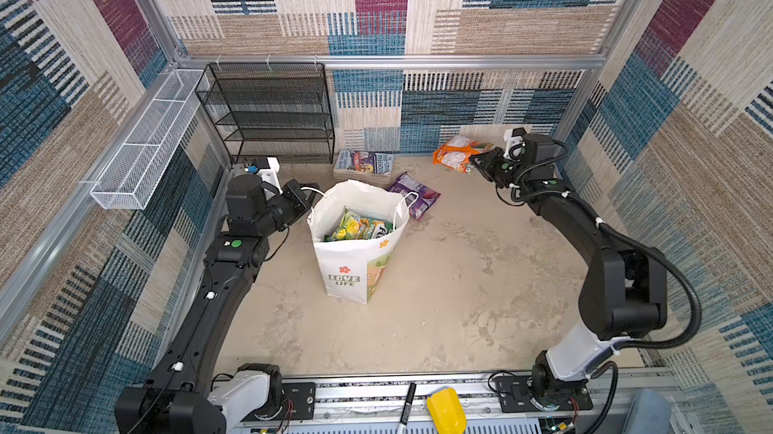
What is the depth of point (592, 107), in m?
1.06
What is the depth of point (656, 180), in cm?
81.6
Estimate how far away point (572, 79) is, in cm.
106.5
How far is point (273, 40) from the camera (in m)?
0.93
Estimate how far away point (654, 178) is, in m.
0.82
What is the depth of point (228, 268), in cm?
51.6
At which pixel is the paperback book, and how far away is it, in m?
(368, 162), 1.193 m
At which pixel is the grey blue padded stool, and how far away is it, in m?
(648, 420), 0.695 m
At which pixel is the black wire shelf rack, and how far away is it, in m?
(250, 100), 1.076 m
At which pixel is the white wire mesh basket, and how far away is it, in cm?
(166, 114), 86.1 cm
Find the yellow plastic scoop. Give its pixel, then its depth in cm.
(447, 409), 73.3 cm
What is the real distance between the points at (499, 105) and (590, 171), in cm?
35.6
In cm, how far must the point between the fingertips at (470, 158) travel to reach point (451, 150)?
7.5
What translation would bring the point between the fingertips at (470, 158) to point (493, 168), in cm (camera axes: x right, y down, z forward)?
3.0, 3.2, -9.4
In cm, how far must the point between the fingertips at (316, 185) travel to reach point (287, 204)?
11.4
